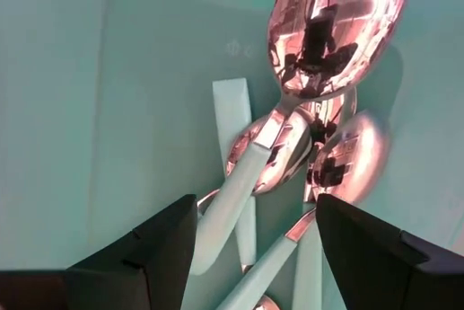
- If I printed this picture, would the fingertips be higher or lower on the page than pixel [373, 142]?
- Lower.
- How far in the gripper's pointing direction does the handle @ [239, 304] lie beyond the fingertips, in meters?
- Roughly 0.044 meters.
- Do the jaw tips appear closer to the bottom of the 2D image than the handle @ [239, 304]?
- No.
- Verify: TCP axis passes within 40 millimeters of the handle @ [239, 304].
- No.
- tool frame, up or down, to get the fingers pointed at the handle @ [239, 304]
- Down.
